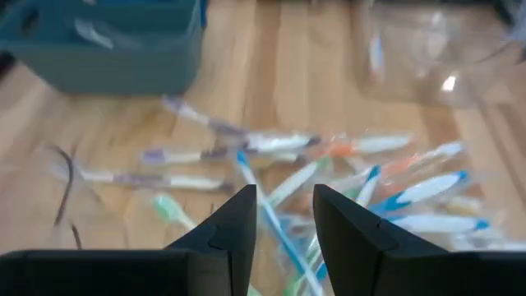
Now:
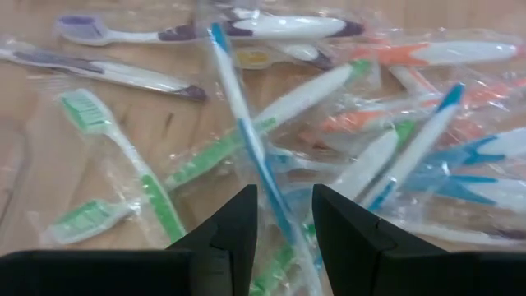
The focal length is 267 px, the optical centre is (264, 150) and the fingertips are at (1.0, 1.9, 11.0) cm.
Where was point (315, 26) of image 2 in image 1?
[292, 142]
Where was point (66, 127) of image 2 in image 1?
[154, 220]
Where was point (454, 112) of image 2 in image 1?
[377, 181]
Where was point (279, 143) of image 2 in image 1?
[283, 212]
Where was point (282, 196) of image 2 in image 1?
[292, 242]
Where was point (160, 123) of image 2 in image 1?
[208, 209]
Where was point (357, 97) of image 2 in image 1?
[323, 179]
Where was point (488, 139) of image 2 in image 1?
[400, 193]
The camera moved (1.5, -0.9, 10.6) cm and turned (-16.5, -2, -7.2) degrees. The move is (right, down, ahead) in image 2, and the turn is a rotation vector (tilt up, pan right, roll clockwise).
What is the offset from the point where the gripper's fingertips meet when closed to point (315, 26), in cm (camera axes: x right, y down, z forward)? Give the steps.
In image 1: (292, 142)
Lens distortion: small
Corrected for the turn = (292, 142) rotated by (16.5, 2, 7.2) degrees = (309, 67)
Disparity in y = 67 - 26 = 41 px
Pixels from centre = 67 - 150 = -83 px
Depth = (focal length * move down - pixels from centre * move ahead) / disparity = (267 * (-0.9) - (-83) * 10.6) / 41 = (-240.3 - (-879.8)) / 41 = 639.5 / 41 = 15.6 cm
Right of the camera = (x - centre x) * depth / focal length = (315 - 264) * 15.6 / 267 = 3.0 cm
Down from the camera = (y - centre y) * depth / focal length = (26 - 150) * 15.6 / 267 = -7.2 cm
Offset = (right, down, depth) - fingertips = (3.0, -7.2, 15.6) - (1.0, 1.9, 11.0) = (2.0, -9.1, 4.6) cm
Between the fingers? no
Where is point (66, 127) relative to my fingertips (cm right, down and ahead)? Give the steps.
In image 1: (154, 220)
Lens distortion: small
Corrected for the turn = (154, 220) rotated by (16.5, 2, 7.2) degrees = (165, 128)
Disparity in x = 165 - 66 = 99 px
Pixels from centre = 165 - 264 = -99 px
Depth = (focal length * move right - pixels from centre * move ahead) / disparity = (267 * 1.5 - (-99) * 10.6) / 99 = (400.5 - (-1049.4)) / 99 = 1449.9 / 99 = 14.6 cm
Right of the camera ~ -11.0 cm
Down from the camera ~ -1.3 cm
Offset = (right, down, depth) - fingertips = (-11.0, -1.3, 14.6) - (1.0, 1.9, 11.0) = (-12.0, -3.2, 3.6) cm
Between the fingers? no
